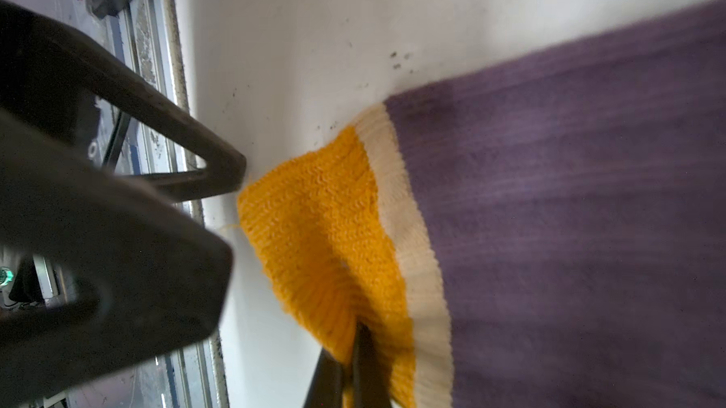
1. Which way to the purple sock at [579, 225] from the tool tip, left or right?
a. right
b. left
a. right
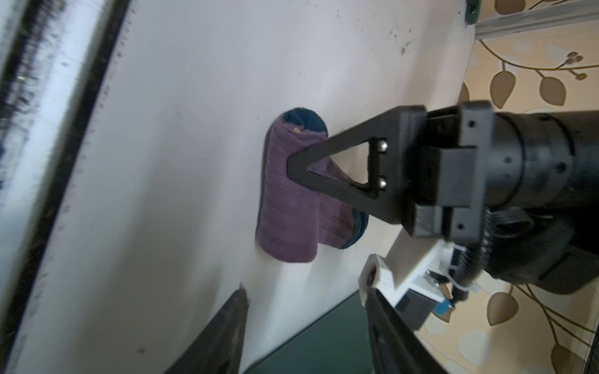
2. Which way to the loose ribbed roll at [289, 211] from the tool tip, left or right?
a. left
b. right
a. left
